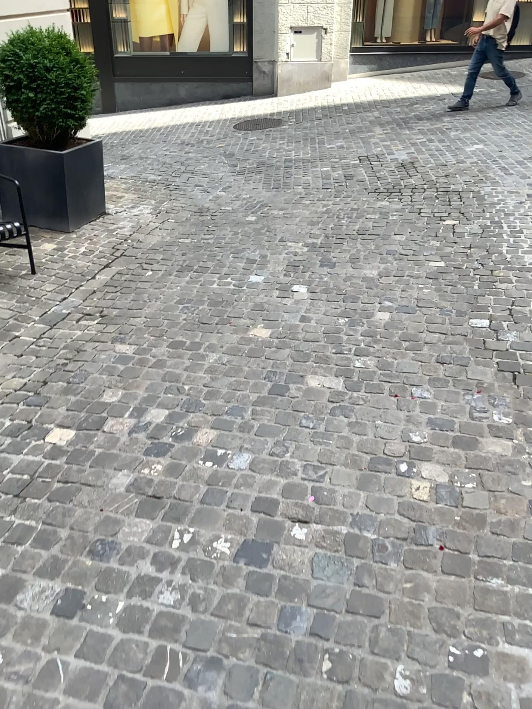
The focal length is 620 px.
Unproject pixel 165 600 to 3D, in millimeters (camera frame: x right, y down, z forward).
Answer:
(-290, 706, 1785)

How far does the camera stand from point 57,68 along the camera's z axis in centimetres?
445

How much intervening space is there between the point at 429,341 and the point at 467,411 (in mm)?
620

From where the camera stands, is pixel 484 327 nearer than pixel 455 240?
Yes

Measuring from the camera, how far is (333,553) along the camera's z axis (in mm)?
1917

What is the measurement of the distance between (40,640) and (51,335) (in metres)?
1.98

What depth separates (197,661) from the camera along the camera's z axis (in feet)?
5.29

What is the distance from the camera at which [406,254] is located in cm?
421

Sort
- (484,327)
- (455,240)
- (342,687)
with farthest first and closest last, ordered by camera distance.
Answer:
(455,240), (484,327), (342,687)

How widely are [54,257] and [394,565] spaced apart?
11.2ft

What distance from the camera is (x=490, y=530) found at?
1968mm

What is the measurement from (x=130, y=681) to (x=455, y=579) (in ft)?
3.09

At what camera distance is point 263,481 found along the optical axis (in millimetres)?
2237

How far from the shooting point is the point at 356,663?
62.4 inches

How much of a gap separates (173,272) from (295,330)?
4.01 ft

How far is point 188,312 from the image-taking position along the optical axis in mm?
3549

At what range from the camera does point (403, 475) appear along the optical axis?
7.32 feet

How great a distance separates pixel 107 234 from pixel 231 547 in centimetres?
345

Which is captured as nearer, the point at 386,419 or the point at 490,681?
the point at 490,681

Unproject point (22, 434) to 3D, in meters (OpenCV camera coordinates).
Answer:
(-1.00, 0.33, 2.55)

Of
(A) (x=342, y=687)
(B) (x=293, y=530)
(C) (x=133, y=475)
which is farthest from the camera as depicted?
(C) (x=133, y=475)

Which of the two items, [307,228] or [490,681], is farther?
[307,228]

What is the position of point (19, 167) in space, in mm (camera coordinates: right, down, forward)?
(-1839, -1398, 4591)
